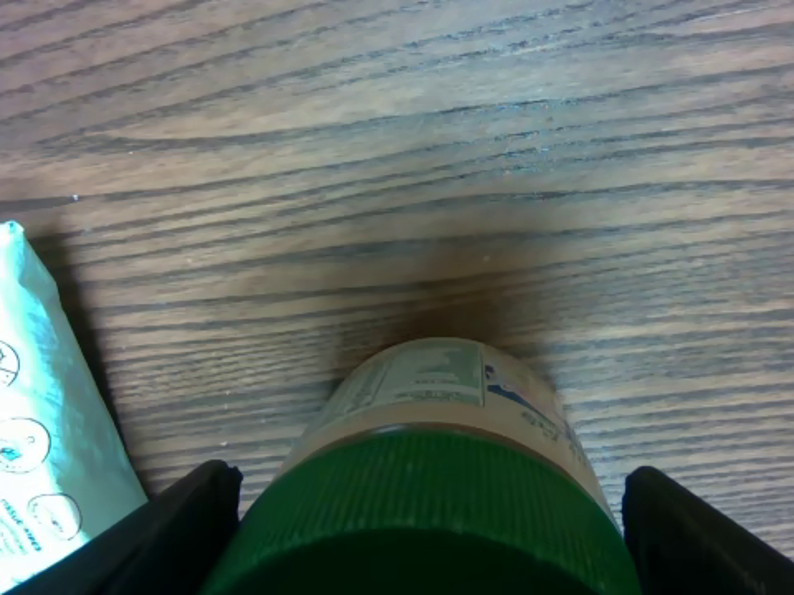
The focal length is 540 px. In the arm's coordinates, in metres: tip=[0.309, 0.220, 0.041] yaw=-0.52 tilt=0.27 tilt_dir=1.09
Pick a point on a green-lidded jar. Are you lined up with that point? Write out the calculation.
Green-lidded jar: pixel (434, 496)
Going straight down, the gripper lands at: (447, 396)
Error right in the image ≈ -0.001 m
Error up in the image ≈ 0.016 m (measured in the arm's xy plane; from this camera angle, the point appears below the landing spot)
Image right, in the arm's axes = (cos(yaw), sin(yaw)) = (cos(-0.52), sin(-0.52)) = (0.868, -0.497)
Image up, in the arm's axes = (-sin(yaw), cos(yaw)) = (0.497, 0.868)
Move = error right * image right + error up * image up = -0.001 * (0.868, -0.497) + 0.016 * (0.497, 0.868) = (0.007, 0.014) m
Target = tip + move = (0.309, 0.220) + (0.007, 0.014) = (0.316, 0.234) m
Distance to move = sqrt(0.007^2 + 0.014^2) = 0.016 m
Lined up (within 0.02 m)? 0.016 < 0.02, so yes
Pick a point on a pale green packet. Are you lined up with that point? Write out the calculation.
Pale green packet: pixel (28, 480)
Going straight down, the gripper lands at: (447, 396)
Error right in the image ≈ -0.095 m
Error up in the image ≈ -0.012 m
Image right, in the arm's axes = (cos(yaw), sin(yaw)) = (cos(-0.52), sin(-0.52)) = (0.868, -0.497)
Image up, in the arm's axes = (-sin(yaw), cos(yaw)) = (0.497, 0.868)
Move = error right * image right + error up * image up = -0.095 * (0.868, -0.497) + (-0.012) * (0.497, 0.868) = (-0.088, 0.037) m
Target = tip + move = (0.309, 0.220) + (-0.088, 0.037) = (0.221, 0.257) m
Distance to move = sqrt((-0.088)^2 + 0.037^2) = 0.095 m
Lined up (within 0.02 m)? 0.095 >= 0.02, so no
